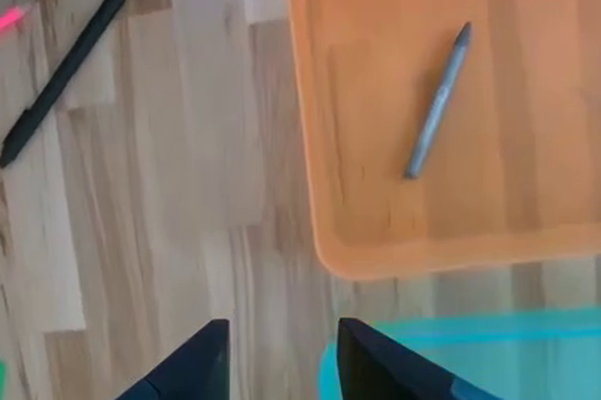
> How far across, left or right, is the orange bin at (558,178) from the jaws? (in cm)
right: 16.4 centimeters
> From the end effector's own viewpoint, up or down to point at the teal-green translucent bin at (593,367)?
down
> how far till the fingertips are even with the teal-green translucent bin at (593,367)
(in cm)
13.2 centimeters
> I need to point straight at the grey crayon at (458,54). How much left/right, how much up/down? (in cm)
right: 10.7 centimeters and up: 7.1 centimeters
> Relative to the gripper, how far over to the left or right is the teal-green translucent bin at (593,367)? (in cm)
right: 18.8 centimeters
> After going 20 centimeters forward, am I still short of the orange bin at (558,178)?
no
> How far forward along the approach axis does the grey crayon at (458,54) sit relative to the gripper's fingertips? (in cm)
18.5 centimeters
